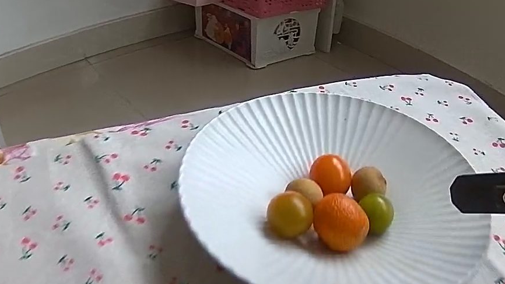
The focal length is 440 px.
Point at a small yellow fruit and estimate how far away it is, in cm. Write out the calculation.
Position in the image: (289, 215)
Endpoints: (269, 226), (309, 202)
Apparent span = √((309 − 269)² + (226 − 202)²) = 47 px
Real span ≈ 2.9 cm
Depth = focal length × real span / apparent span = 440 × 2.9 / 47 = 27.1 cm
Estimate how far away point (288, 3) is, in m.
1.088
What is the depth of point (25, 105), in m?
1.040
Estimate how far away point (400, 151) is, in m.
0.327
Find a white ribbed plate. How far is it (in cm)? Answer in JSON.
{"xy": [263, 144], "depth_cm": 32.8}
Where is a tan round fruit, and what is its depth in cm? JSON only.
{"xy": [367, 181], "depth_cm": 29.6}
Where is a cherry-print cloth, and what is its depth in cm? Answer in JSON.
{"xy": [23, 237], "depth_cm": 28.0}
